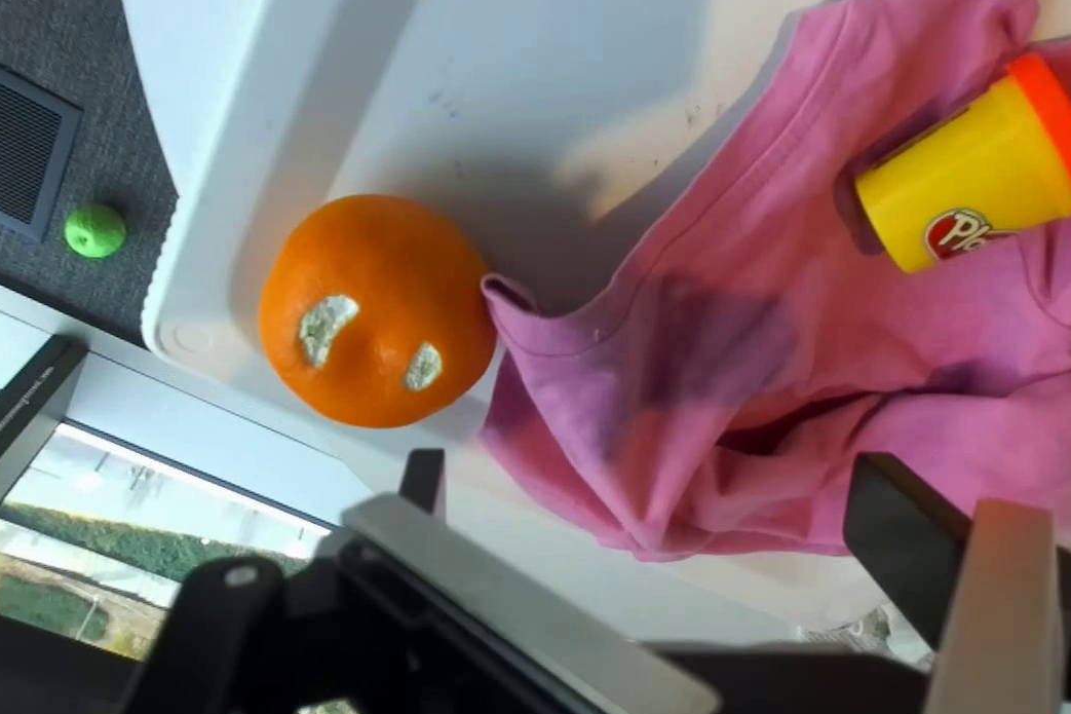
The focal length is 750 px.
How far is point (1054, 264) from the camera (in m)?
0.24
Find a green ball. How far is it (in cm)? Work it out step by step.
Position in the image: (93, 230)
Edge pixels: (95, 202), (95, 259)
Size in pixels = 259 − 202 = 57 px
Physical size ≈ 8.6 cm
Distance = focal length × physical size ÷ size in pixels = 750 × 8.6 ÷ 57 = 113.2 cm
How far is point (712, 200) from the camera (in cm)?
23.7
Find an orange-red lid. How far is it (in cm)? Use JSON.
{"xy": [1065, 134], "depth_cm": 19.8}
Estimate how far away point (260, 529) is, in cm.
152.1
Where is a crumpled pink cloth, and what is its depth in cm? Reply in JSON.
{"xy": [771, 358], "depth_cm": 25.4}
